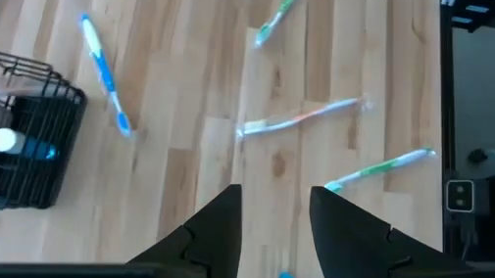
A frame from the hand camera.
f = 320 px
- the small blue bottle at (16, 146) L-R distance from jaws: left by 9.5 inches
- the small blue bottle at (16, 146) distance along gripper axis: 7.8 inches
